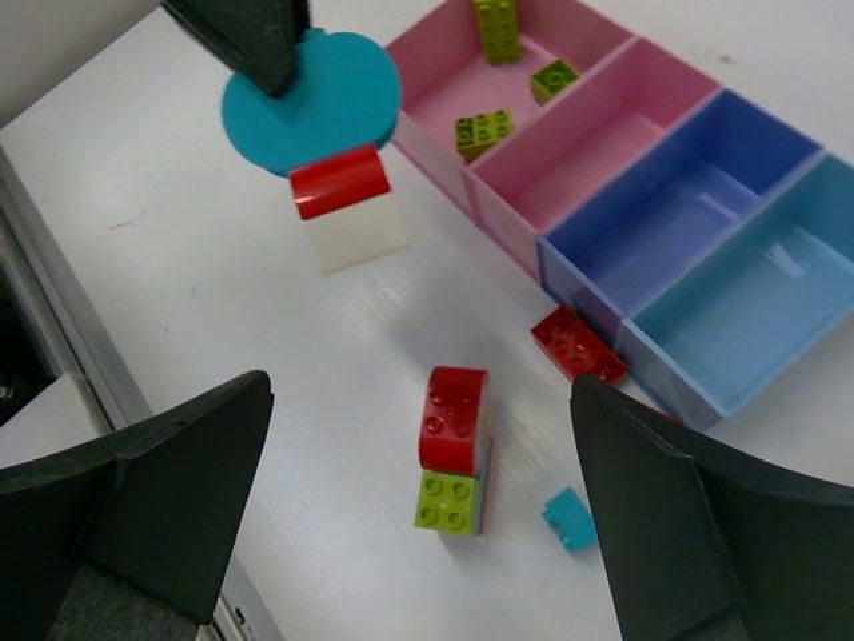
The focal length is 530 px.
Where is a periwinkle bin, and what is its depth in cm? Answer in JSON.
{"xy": [615, 254], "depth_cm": 38.8}
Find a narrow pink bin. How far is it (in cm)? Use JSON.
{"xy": [597, 127], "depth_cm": 42.2}
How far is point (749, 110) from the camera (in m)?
0.34
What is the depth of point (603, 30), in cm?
39.6
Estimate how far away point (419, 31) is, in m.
0.43
